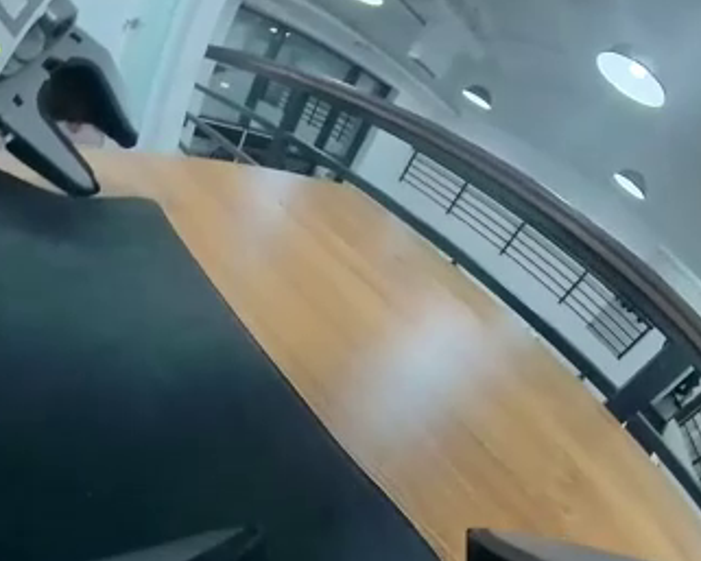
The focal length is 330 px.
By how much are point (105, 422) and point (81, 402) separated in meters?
0.017

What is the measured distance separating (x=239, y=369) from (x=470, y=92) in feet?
21.831

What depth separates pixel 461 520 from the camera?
0.539 feet

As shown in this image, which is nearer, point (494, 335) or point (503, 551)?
point (503, 551)

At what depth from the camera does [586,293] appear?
5.058m

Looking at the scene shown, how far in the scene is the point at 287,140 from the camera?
1.280 meters

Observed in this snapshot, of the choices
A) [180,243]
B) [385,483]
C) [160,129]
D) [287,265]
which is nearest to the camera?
[385,483]

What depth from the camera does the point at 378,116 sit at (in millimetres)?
990

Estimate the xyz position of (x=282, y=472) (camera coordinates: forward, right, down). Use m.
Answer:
(0.148, -0.036, 0.096)

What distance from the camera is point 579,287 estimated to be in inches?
200.82

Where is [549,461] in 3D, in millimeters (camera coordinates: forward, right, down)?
(260, 199, 170)

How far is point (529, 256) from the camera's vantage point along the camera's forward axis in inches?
226.98

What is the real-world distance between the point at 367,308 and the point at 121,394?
0.778 ft

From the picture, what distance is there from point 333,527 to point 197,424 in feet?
0.286

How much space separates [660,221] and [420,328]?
593.8 centimetres

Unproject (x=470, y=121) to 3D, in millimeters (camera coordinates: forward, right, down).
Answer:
(5964, 2166, -3048)

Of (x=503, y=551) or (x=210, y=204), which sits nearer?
(x=503, y=551)

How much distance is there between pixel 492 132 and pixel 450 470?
6.682 meters

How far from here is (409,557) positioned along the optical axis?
0.429 ft

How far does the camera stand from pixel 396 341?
1.011 ft

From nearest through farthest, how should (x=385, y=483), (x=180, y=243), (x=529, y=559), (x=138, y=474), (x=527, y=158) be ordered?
(x=529, y=559) < (x=138, y=474) < (x=385, y=483) < (x=180, y=243) < (x=527, y=158)

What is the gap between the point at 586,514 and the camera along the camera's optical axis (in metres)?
0.216

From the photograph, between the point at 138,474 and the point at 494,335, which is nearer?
the point at 138,474
